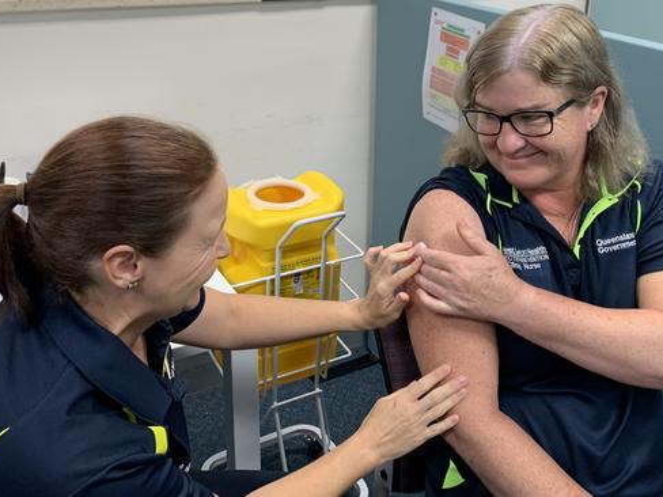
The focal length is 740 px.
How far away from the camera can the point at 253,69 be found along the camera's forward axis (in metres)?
2.21

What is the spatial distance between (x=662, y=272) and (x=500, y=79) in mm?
456

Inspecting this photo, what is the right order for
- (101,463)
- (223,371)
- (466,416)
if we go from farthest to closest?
(223,371)
(466,416)
(101,463)

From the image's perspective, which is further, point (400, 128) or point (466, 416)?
point (400, 128)

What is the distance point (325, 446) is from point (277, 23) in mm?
1270

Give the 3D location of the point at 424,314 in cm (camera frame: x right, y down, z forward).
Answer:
(16, 12, 128)

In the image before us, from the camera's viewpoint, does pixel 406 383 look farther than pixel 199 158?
Yes

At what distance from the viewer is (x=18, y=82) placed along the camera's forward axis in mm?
1932

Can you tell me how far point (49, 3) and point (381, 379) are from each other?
161cm

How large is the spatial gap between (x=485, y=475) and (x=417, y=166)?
1.25 metres

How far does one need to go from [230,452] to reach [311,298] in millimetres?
554

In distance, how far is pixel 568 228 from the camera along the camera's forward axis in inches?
54.2

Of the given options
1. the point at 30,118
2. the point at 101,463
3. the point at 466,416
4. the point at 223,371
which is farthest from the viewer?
the point at 30,118

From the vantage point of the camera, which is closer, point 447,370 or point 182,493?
point 182,493

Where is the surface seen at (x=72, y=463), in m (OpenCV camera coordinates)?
(-0.32, 0.27, 0.93)

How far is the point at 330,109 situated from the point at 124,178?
1.48m

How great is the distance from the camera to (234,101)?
7.30 feet

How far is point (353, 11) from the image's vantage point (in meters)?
2.27

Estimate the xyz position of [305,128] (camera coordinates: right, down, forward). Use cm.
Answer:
(-8, -39, 237)

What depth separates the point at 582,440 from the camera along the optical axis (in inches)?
50.5

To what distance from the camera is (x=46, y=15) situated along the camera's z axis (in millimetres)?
1893

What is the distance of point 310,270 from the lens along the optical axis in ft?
6.82

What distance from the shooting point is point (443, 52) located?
2024 millimetres
